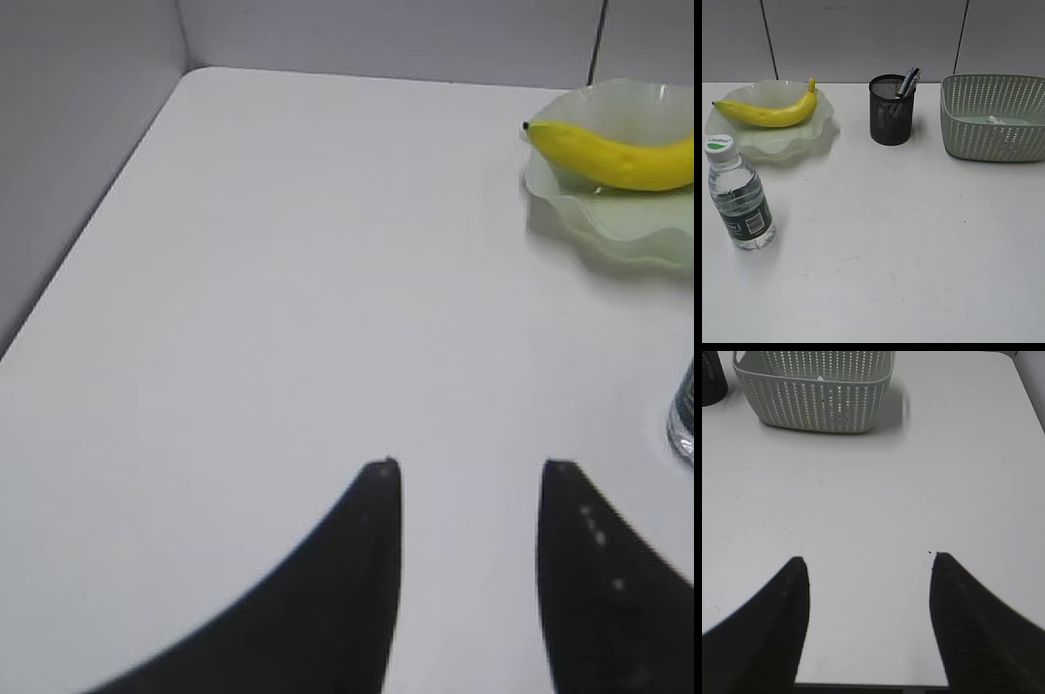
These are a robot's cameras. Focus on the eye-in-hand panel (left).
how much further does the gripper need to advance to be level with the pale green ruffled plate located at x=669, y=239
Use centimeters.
37
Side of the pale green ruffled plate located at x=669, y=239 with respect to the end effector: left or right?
right
